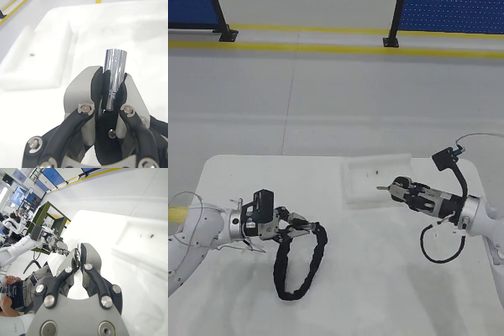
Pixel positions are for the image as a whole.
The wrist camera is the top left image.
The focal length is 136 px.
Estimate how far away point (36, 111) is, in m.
0.298
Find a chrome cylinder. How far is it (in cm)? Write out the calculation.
Pixel: (113, 76)
Opposite edges: (110, 110), (116, 49)
Apparent size = sqrt((116 - 110)^2 + (110 - 49)^2) = 61 px
Real size ≈ 5.1 cm
Depth = focal length * real size / apparent size = 136 * 5.1 / 61 = 11.4 cm
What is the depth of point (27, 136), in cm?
26.3
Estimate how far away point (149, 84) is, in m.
0.312
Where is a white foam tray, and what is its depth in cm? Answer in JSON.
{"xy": [38, 62], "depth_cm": 38.3}
